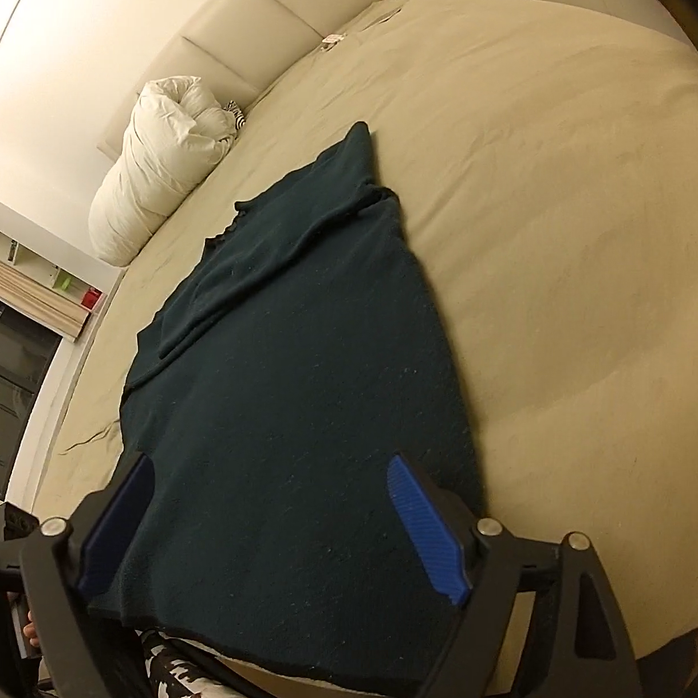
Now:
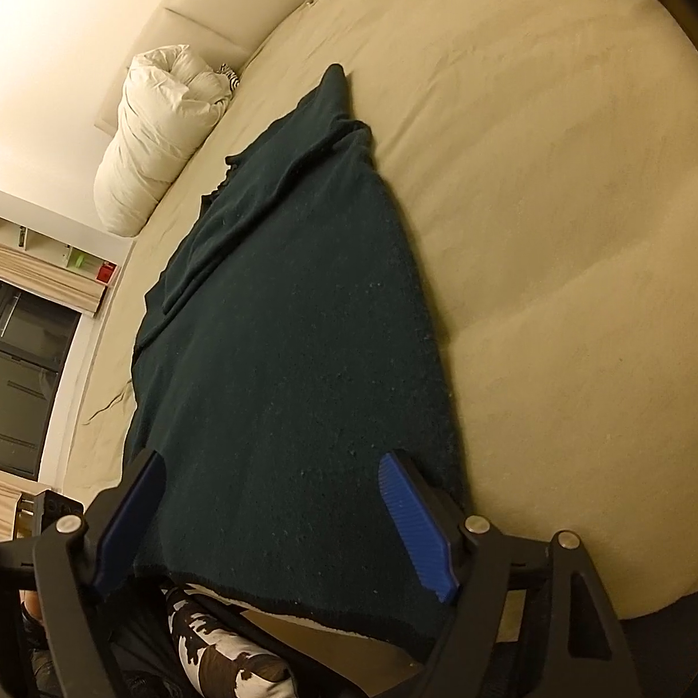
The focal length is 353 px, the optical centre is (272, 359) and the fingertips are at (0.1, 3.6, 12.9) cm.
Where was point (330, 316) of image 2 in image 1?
[359, 399]
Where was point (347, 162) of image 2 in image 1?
[378, 234]
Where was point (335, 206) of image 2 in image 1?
[363, 278]
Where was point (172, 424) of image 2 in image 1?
[169, 478]
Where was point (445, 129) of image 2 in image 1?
[482, 214]
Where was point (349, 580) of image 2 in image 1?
[374, 653]
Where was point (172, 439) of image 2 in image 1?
[169, 494]
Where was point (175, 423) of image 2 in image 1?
[173, 478]
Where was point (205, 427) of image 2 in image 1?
[210, 492]
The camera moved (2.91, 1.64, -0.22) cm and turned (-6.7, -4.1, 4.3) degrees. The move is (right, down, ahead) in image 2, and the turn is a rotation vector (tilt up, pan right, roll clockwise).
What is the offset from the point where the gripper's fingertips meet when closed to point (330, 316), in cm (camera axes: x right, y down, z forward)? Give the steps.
Match in image 1: (359, 399)
Lens distortion: small
Without the rotation = (359, 399) rotated by (6.7, 4.1, -4.3) degrees = (387, 350)
Shift in x = 387 - 330 = 57 px
Pixels from centre = 387 - 272 = 115 px
Depth = (focal length * move right - pixels from centre * move ahead) / shift = (353 * 2.91 - 115 * (-0.22)) / 57 = (1027.23 - (-25.3)) / 57 = 1052.53 / 57 = 18.5 cm
Right of the camera = (x - centre x) * depth / focal length = (330 - 272) * 18.5 / 353 = 3.0 cm
Down from the camera = (y - centre y) * depth / focal length = (316 - 359) * 18.5 / 353 = -2.3 cm
Offset = (right, down, depth) - fingertips = (3.0, -2.3, 18.5) - (0.1, 3.6, 12.9) = (2.9, -5.9, 5.6) cm
Would the fingertips close on that exact spot? no
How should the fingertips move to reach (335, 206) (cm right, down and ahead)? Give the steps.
Match in image 1: (363, 278)
Lens distortion: small
Without the rotation = (363, 278) rotated by (6.7, 4.1, -4.3) degrees = (386, 223)
Shift in x = 386 - 335 = 51 px
Pixels from centre = 386 - 272 = 114 px
Depth = (focal length * move right - pixels from centre * move ahead) / shift = (353 * 2.91 - 114 * (-0.22)) / 51 = (1027.23 - (-25.08)) / 51 = 1052.31 / 51 = 20.6 cm
Right of the camera ~ 4.1 cm
Down from the camera ~ -9.7 cm
Offset = (right, down, depth) - fingertips = (4.1, -9.7, 20.6) - (0.1, 3.6, 12.9) = (4.0, -13.3, 7.7) cm
Would the fingertips close on that exact spot? no
